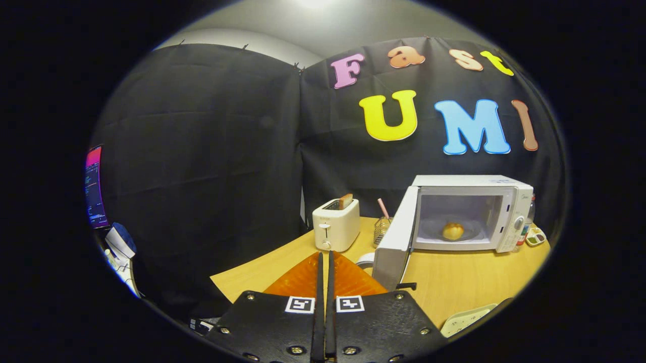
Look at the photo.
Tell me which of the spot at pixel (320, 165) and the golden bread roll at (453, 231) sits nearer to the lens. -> The golden bread roll at (453, 231).
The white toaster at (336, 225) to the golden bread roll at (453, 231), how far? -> 37.2 centimeters.
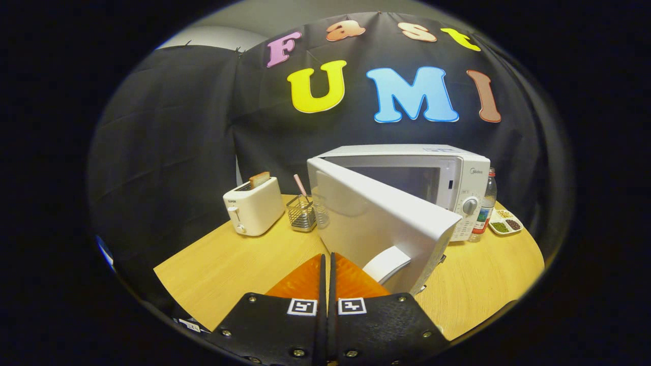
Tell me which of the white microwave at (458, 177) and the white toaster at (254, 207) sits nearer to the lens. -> The white microwave.
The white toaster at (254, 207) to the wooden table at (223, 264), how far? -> 22.1 centimeters.
